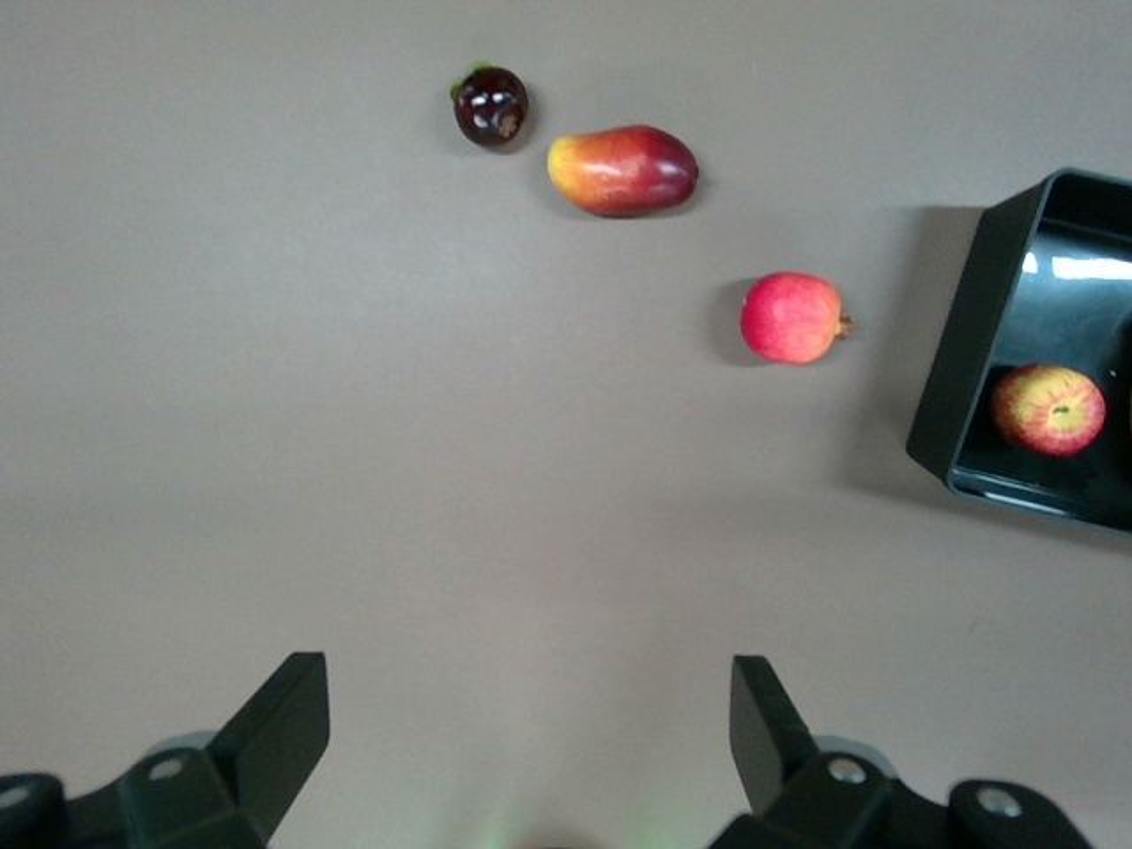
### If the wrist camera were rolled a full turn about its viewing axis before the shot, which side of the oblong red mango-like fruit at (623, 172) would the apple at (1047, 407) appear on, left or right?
right

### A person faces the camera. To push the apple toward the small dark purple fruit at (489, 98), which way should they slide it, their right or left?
right

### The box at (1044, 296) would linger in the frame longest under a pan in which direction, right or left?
right

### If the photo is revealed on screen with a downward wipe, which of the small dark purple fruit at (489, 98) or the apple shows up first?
the small dark purple fruit

